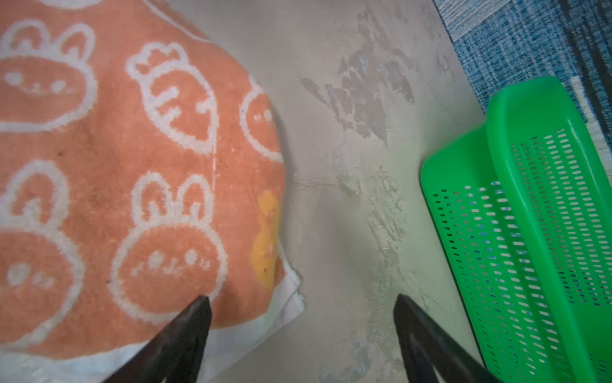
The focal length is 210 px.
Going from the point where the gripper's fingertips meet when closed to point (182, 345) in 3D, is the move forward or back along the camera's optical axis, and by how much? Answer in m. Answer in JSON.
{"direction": "back", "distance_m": 0.020}

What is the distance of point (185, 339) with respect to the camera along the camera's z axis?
3.00 inches

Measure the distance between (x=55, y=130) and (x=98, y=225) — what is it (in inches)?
1.67

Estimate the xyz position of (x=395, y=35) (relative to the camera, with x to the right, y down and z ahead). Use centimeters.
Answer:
(12.8, -19.7, 29.7)

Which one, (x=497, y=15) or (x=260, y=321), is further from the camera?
(x=497, y=15)

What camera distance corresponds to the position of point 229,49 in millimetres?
180

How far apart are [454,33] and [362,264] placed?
0.44 m

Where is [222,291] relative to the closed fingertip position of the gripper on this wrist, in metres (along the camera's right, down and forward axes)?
(-0.041, 0.000, 0.018)

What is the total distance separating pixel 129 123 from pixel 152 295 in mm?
78

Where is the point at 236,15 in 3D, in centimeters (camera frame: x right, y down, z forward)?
(-5.8, -14.3, 18.9)

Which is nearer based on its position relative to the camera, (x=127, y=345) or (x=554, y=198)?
(x=127, y=345)

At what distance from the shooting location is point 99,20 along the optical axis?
0.12 meters

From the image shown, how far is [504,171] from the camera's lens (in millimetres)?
161

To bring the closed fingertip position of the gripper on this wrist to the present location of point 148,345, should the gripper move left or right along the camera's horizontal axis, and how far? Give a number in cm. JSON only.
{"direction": "left", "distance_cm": 4.7}

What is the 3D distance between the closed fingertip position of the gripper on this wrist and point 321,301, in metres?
0.09

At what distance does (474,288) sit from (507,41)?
37.9cm

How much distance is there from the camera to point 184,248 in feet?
0.36

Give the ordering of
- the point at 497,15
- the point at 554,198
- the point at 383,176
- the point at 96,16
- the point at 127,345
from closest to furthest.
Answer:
1. the point at 127,345
2. the point at 96,16
3. the point at 383,176
4. the point at 554,198
5. the point at 497,15

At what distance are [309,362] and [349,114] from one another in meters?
0.21

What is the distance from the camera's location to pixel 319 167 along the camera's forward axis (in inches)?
7.90

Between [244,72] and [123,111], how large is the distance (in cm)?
7.0

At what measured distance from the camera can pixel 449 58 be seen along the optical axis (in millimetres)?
359

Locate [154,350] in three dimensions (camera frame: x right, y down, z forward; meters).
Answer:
(-0.045, 0.046, 0.065)

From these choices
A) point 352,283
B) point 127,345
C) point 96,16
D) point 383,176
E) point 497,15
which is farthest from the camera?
point 497,15

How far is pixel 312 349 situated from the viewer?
168 mm

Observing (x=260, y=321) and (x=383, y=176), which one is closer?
(x=260, y=321)

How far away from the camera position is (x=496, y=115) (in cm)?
17.1
